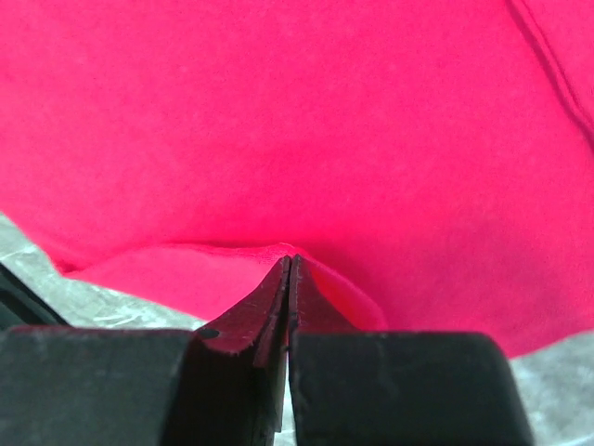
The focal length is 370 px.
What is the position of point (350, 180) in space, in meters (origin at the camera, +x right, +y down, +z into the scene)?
(0.023, -0.020, 0.184)

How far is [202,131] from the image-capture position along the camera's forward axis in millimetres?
185

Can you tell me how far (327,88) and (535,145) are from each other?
9.7cm

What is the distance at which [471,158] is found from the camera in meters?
0.170

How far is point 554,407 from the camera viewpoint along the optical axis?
230 mm

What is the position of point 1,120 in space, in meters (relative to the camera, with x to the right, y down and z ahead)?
(-0.172, -0.057, 0.205)

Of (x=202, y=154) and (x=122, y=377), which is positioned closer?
(x=122, y=377)

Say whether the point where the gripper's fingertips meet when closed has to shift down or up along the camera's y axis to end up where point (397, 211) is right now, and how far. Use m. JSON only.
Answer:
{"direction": "up", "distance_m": 0.023}

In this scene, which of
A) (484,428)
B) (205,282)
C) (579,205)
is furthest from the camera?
(205,282)

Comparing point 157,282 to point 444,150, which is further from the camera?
point 157,282

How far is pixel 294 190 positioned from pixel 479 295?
11.7 centimetres

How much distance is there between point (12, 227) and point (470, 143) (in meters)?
0.286

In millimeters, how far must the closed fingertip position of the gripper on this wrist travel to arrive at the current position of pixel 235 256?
64

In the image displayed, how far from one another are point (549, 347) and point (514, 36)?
173mm

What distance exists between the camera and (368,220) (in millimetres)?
192

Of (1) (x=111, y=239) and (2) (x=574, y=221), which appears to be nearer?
(2) (x=574, y=221)

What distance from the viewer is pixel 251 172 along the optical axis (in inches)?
7.47

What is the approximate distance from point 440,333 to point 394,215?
6.24 inches

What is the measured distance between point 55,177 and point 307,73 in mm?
162

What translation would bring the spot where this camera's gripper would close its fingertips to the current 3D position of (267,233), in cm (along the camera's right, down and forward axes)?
(-1.5, -1.1, 5.5)

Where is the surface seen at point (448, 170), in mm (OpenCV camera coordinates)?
(69, -24, 174)

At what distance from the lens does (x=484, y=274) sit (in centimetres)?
19.5

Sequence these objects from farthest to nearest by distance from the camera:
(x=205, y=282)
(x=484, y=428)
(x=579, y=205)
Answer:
(x=205, y=282) > (x=579, y=205) > (x=484, y=428)

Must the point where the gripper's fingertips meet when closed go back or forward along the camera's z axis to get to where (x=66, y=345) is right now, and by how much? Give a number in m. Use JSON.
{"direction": "back", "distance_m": 0.116}

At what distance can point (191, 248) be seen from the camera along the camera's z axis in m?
0.212

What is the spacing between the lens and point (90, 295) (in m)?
0.258

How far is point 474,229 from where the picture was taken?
0.608 feet
